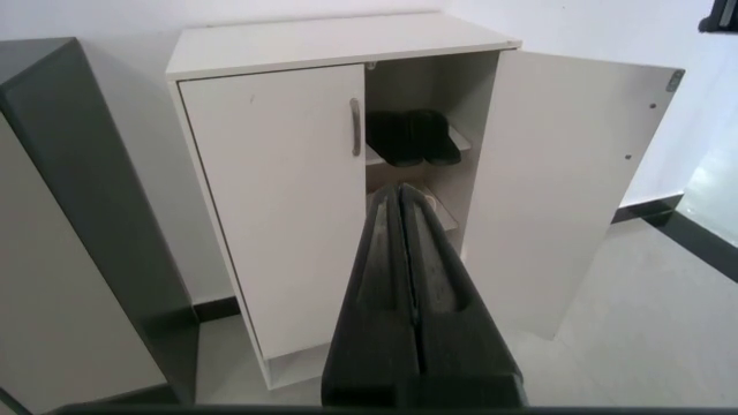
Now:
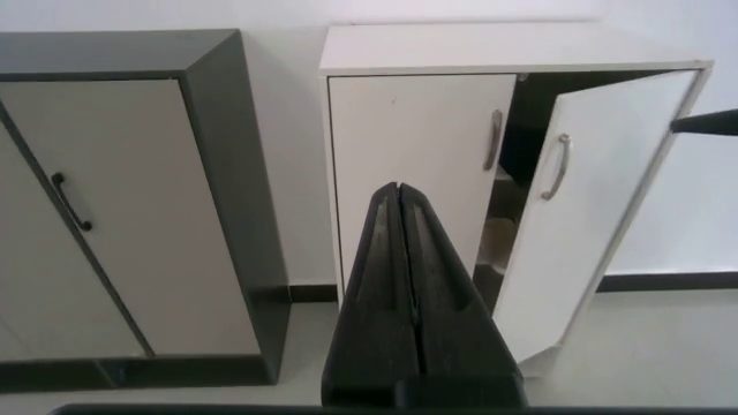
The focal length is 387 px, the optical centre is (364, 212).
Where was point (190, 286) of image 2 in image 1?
[64, 325]
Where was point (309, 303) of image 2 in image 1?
[217, 320]
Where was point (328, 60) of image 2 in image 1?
[176, 64]
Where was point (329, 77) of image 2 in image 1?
[178, 82]
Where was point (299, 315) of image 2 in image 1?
[208, 334]
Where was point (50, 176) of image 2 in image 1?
out of view
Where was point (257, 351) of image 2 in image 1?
[162, 380]
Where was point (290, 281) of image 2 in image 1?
[192, 301]
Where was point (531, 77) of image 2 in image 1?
[378, 65]
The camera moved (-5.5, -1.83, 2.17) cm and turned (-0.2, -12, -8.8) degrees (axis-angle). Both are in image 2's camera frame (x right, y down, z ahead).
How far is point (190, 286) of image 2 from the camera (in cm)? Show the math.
In image 1: (64, 325)
Lens distortion: small
With the camera's turn undone = (64, 325) rotated by (0.2, 12, 8.8) degrees = (166, 274)
Disparity in x = 166 - 190 = -24 px
Pixels from centre = 166 - 364 = -198 px
Depth = (focal length × move right - pixels from centre × move ahead) / disparity = (387 × (-5.5) - (-198) × 2.17) / (-24) = (-2128.5 - (-429.66)) / (-24) = -1698.84 / (-24) = 70.8 cm
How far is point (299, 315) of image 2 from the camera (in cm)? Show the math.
In image 1: (208, 334)
Lens distortion: small
With the camera's turn undone = (208, 334) rotated by (0.2, 12, 8.8) degrees = (281, 307)
Disparity in x = 281 - 299 = -18 px
Pixels from centre = 281 - 364 = -83 px
Depth = (focal length × move right - pixels from centre × move ahead) / disparity = (387 × (-5.5) - (-83) × 2.17) / (-18) = (-2128.5 - (-180.11)) / (-18) = -1948.39 / (-18) = 108.2 cm
